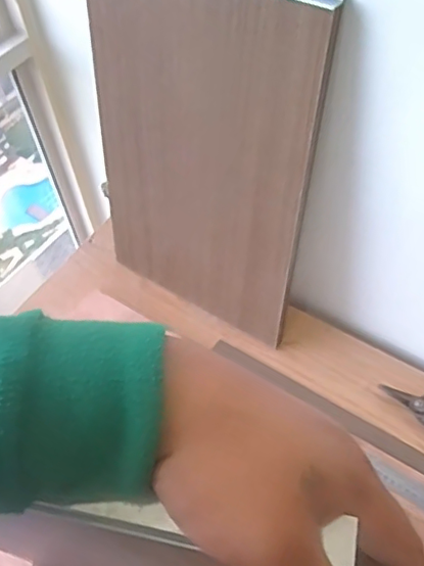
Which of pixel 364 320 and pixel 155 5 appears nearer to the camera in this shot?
pixel 155 5

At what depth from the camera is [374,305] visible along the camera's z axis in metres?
0.90

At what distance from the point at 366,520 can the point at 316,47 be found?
46.5cm

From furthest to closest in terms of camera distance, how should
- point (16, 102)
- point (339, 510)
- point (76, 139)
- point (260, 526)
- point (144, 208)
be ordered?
point (76, 139), point (16, 102), point (144, 208), point (339, 510), point (260, 526)

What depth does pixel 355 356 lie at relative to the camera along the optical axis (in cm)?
90.6

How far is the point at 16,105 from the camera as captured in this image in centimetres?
99.9

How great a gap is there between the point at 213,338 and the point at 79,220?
1.513 feet

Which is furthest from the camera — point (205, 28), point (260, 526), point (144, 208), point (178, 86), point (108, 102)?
point (144, 208)

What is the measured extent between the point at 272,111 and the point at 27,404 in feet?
1.68

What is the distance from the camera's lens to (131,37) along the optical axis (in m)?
0.70

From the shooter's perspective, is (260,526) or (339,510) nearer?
(260,526)

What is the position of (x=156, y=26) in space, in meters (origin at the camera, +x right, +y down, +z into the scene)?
(-0.063, -0.295, 0.663)

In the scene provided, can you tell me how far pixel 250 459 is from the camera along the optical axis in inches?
8.14

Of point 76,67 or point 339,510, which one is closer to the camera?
point 339,510

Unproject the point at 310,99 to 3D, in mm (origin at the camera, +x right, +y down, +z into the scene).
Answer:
(102, -190, 603)

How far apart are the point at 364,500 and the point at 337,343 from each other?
2.322 feet

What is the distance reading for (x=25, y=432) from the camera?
0.21 m

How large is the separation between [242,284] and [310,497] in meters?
0.65

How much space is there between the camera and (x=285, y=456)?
0.21 meters

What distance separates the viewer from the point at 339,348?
919 millimetres

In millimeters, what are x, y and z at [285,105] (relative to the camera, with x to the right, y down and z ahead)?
(79, -190, 625)

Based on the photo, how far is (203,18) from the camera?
625 mm

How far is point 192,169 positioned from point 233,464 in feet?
2.02
